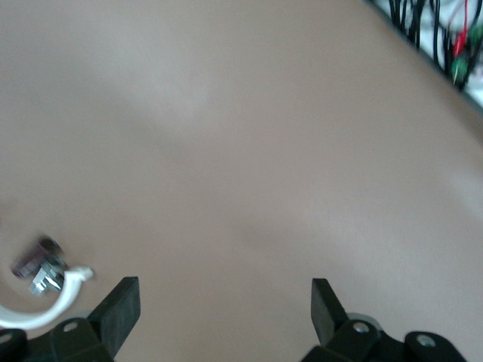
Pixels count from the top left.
Q1. gripper has to go left to reach the white curved clamp? Return a boolean.
A1. true

Q2. What forward advance puts the fingertips level with the white curved clamp?
A2. It's 0.258 m.

